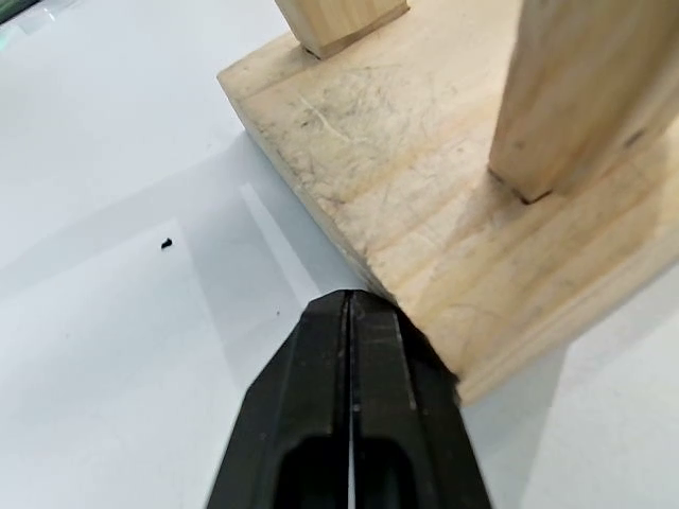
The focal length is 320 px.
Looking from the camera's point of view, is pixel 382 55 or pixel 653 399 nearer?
pixel 653 399

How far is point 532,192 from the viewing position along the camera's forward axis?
0.244 ft

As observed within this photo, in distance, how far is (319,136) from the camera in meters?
0.10

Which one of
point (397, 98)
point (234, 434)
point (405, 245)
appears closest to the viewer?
point (234, 434)

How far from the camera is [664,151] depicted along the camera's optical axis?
78 millimetres

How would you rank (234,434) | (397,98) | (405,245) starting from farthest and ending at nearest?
1. (397,98)
2. (405,245)
3. (234,434)

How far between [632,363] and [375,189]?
0.09 m

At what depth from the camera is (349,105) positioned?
0.11m

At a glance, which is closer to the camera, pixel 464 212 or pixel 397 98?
pixel 464 212

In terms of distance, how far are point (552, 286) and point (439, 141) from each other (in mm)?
50

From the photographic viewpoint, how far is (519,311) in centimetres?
6.6

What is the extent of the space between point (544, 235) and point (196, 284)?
0.12 meters

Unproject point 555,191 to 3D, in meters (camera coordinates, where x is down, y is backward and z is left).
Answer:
(-0.020, -0.075, -0.049)

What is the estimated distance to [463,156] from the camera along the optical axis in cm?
8.7

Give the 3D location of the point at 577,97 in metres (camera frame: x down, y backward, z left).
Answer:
(-0.035, -0.063, -0.045)

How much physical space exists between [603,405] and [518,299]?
0.162 ft

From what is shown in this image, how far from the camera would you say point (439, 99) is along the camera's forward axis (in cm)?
10.0

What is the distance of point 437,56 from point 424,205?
6.4cm

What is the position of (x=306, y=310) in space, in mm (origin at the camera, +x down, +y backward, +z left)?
(8, -79, 10)

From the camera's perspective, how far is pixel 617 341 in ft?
0.30

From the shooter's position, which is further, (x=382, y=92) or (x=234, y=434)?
(x=382, y=92)

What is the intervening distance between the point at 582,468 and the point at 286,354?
81mm

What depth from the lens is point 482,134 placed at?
0.292 feet
